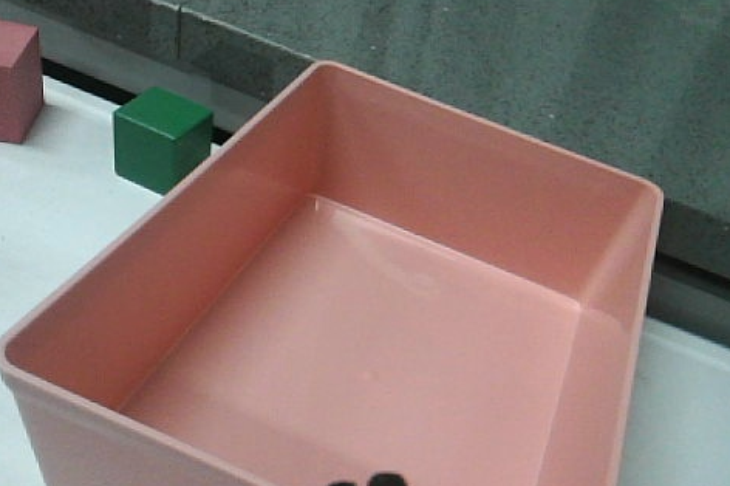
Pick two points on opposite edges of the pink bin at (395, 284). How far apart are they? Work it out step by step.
Actual size ≈ 25.5 cm
Edge pixels: (58, 292), (630, 386)
Apparent size = √((630 − 58)² + (386 − 292)²) = 580 px
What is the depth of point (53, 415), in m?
0.292
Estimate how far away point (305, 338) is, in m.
0.462
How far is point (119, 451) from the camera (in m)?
0.292
